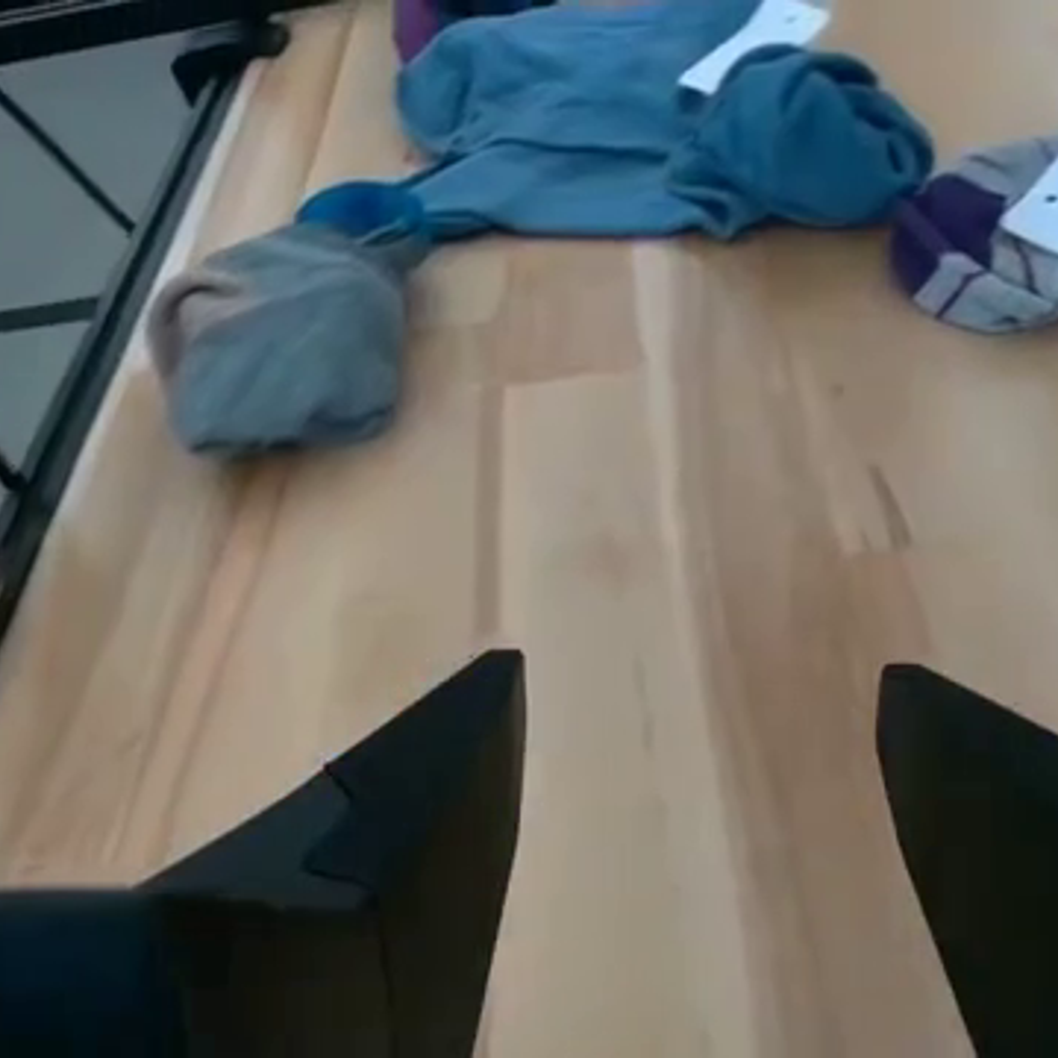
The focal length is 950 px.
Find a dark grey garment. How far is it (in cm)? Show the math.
Pixel: (277, 321)
Opposite edges: (153, 355), (404, 324)
Span in pixels = √((404 - 153)² + (355 - 324)²) = 253 px
True span ≈ 7.5 cm
Depth = focal length · true span / span in pixels = 950 · 7.5 / 253 = 28.2 cm
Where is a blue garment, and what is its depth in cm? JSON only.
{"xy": [559, 121], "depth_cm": 36.4}
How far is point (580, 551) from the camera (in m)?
0.25
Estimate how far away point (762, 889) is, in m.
0.19
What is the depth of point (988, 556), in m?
0.23
